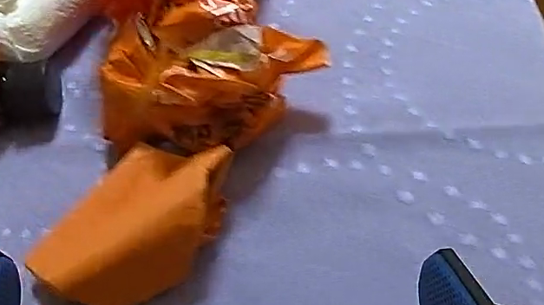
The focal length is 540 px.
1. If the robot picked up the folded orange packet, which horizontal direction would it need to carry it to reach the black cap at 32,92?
left
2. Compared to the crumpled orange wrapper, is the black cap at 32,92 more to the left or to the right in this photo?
left
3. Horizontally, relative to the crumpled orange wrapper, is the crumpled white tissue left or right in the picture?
left
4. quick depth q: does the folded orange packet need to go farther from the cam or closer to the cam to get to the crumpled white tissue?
farther
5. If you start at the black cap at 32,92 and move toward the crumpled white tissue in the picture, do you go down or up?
up
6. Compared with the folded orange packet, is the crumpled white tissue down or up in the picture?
up
